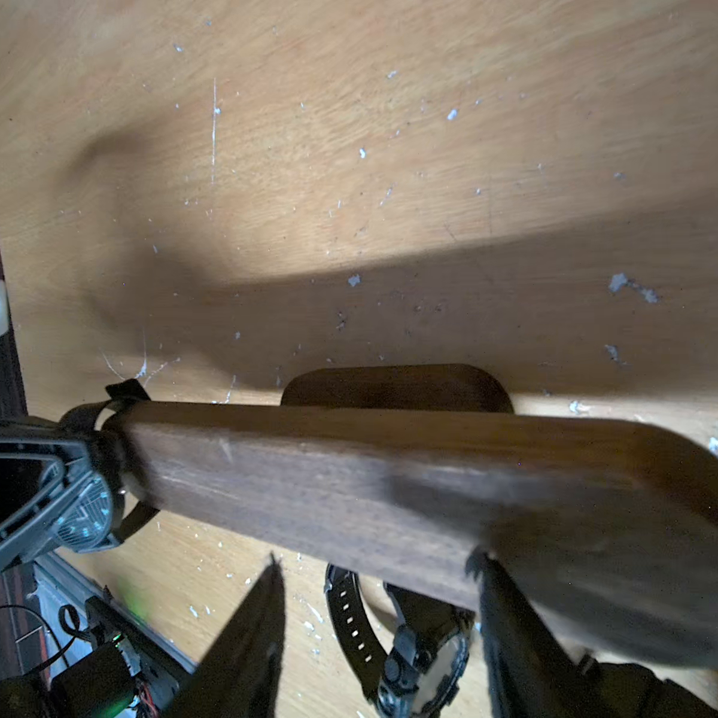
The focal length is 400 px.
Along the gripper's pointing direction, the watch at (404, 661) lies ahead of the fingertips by 3 centimeters.
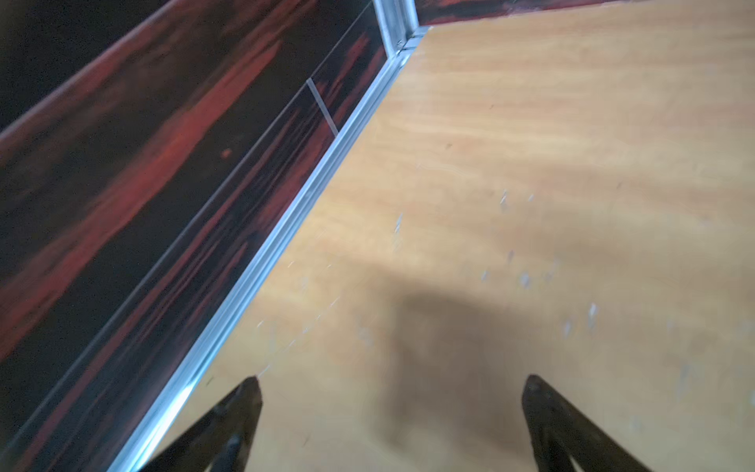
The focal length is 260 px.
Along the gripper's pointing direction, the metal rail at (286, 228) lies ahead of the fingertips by 19 centimeters.
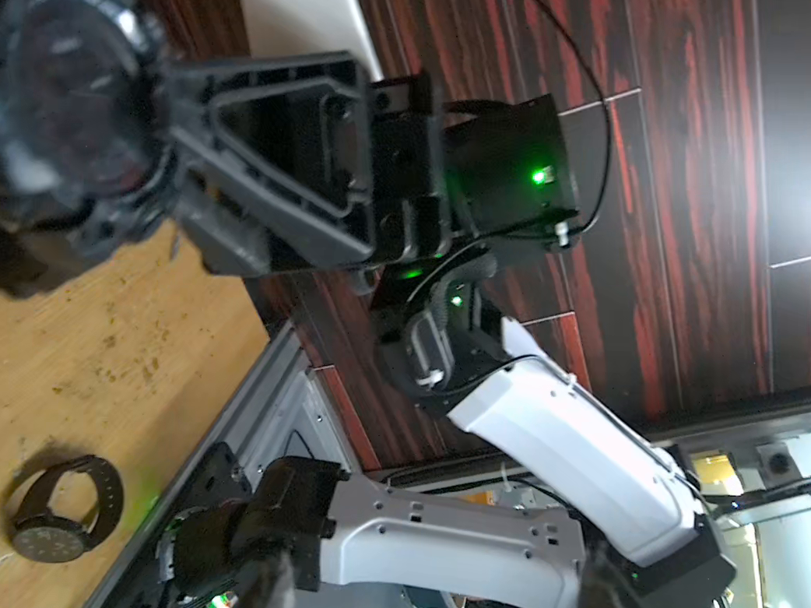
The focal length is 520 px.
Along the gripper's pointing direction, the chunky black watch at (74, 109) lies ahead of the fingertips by 3 centimeters.
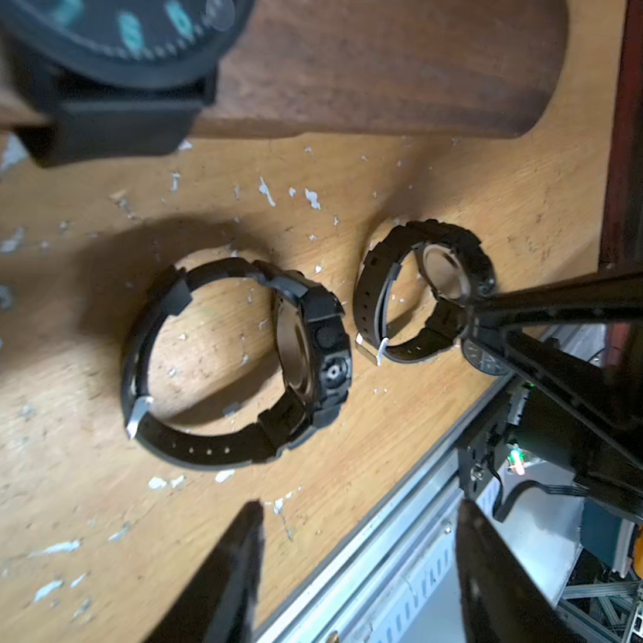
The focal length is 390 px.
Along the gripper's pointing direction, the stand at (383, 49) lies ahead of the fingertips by 4 centimeters.
